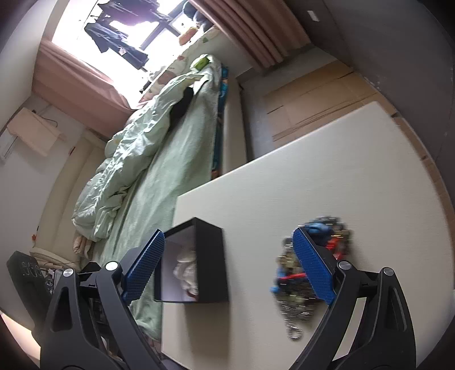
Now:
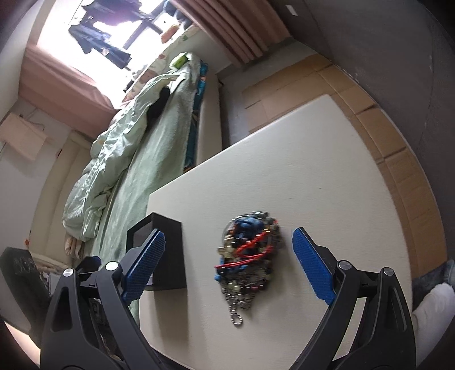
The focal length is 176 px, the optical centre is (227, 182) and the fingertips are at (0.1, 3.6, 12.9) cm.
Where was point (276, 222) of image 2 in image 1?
[347, 227]
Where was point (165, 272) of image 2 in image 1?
[208, 284]
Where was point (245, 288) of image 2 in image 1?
[309, 299]
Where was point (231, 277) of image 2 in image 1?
[292, 289]
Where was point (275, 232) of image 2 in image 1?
[347, 237]
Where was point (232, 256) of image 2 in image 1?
[295, 265]
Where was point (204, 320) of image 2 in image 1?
[252, 335]
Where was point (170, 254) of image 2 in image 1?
[211, 262]
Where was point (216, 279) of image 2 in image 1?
[272, 291]
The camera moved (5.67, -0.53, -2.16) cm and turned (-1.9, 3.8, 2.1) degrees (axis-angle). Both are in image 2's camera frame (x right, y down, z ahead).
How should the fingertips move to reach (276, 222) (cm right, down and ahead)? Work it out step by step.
Same point in image 1: (347, 227)
Lens distortion: too large to triangulate
Depth by eye ~ 18.7 cm
Right of the camera ~ 5.4 cm
Down from the camera ~ 4.4 cm
Offset = (right, down, depth) - fingertips = (5.4, 4.4, 18.7) - (0.1, 3.6, 12.9) = (5.3, 0.8, 5.8) cm
Would the fingertips close on that exact spot? no
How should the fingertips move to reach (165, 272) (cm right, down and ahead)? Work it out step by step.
Same point in image 1: (208, 284)
Lens distortion: too large to triangulate
Depth by eye ~ 21.3 cm
Right of the camera ~ -8.8 cm
Down from the camera ~ 12.7 cm
Offset = (right, down, depth) - fingertips = (-8.8, 12.7, 21.3) - (0.1, 3.6, 12.9) = (-8.9, 9.1, 8.4) cm
Would the fingertips close on that exact spot? no
